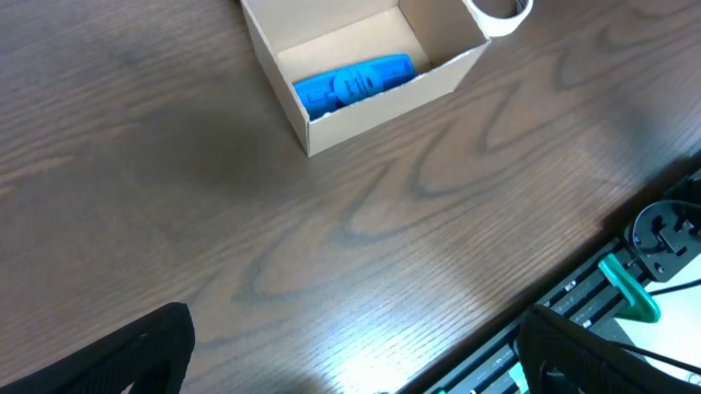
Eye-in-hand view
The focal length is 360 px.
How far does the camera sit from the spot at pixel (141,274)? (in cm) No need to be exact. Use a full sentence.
From the viewpoint of this photo, the spot at pixel (141,274) is 35 centimeters away.
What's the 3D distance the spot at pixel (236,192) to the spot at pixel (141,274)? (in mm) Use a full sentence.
As the crow flies, the spot at pixel (236,192) to the spot at pixel (141,274) is 121 millimeters.
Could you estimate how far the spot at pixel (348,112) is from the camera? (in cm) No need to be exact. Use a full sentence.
Along the camera's viewing axis, the spot at pixel (348,112) is 31 centimeters out.
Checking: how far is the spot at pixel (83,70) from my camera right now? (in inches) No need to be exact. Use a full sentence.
Relative to the camera, the spot at pixel (83,70) sits at a depth of 15 inches.
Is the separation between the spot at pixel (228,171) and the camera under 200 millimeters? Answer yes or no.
no
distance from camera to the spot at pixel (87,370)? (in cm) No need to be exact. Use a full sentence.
Relative to the camera, the spot at pixel (87,370) sits at a depth of 6 centimeters.
